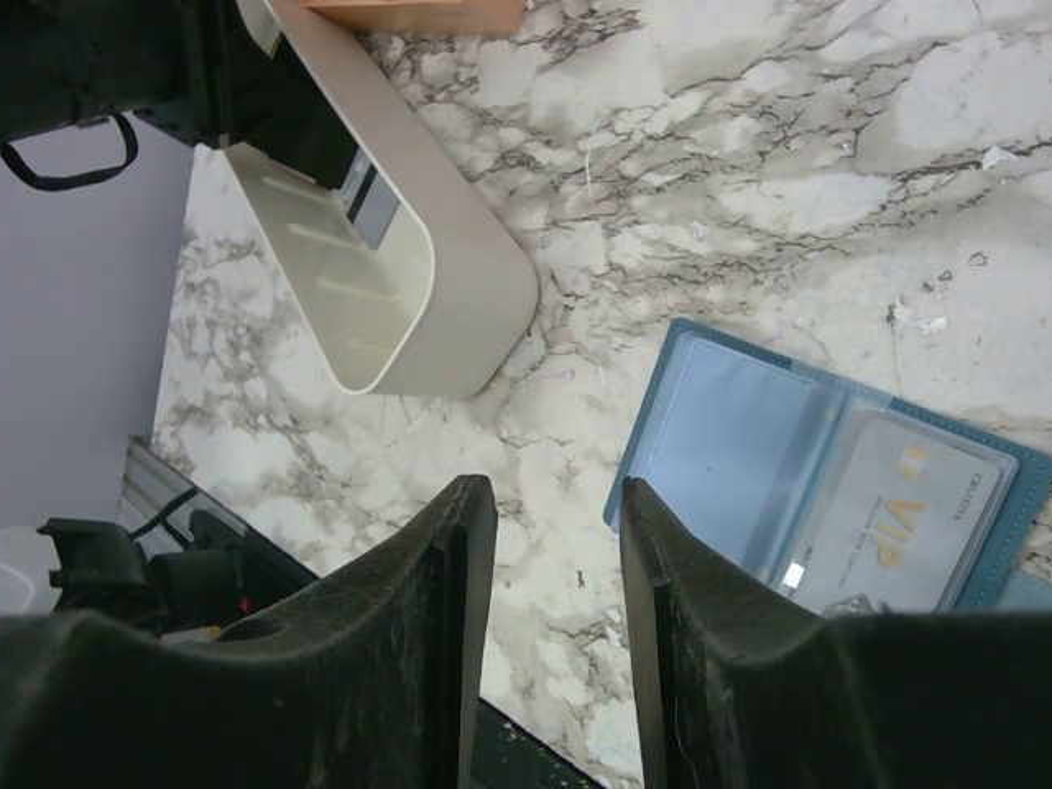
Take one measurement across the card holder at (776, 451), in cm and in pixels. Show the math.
Real span ≈ 15.8 cm
Edge pixels: (636, 419), (1011, 563)
Span in pixels = √((1011 − 636)² + (563 − 419)²) = 402 px
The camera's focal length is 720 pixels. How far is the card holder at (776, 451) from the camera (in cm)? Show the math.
Depth = focal length × real span / span in pixels = 720 × 15.8 / 402 = 28.3 cm
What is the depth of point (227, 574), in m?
0.569
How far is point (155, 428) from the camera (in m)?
0.740
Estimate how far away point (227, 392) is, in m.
0.637
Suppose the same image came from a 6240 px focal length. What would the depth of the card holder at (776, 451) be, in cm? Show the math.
Depth = focal length × real span / span in pixels = 6240 × 15.8 / 402 = 245.3 cm
